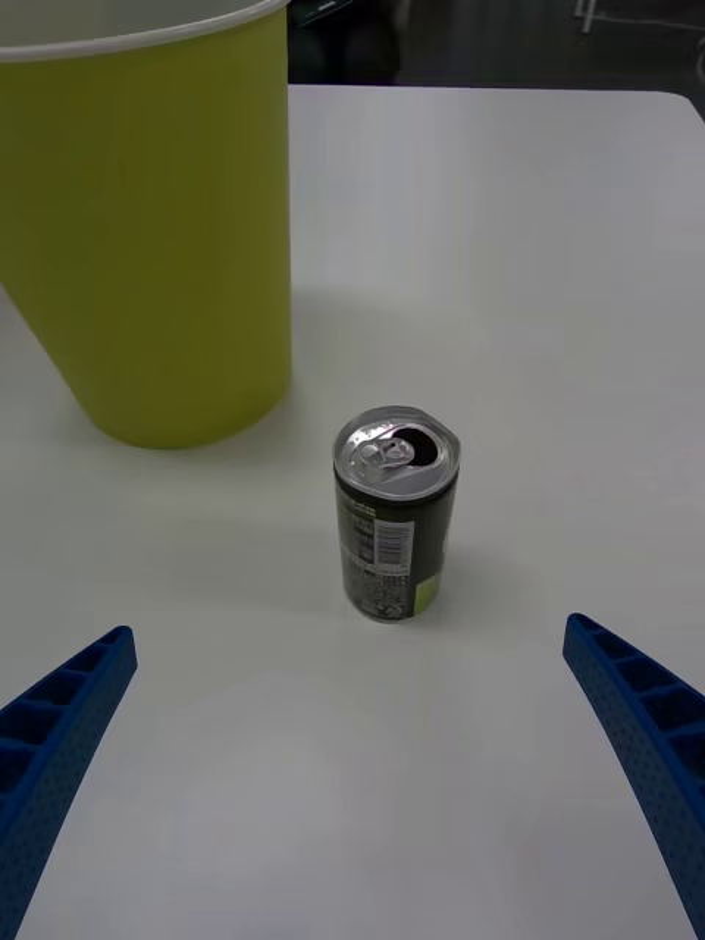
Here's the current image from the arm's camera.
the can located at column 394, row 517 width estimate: 1.9 inches
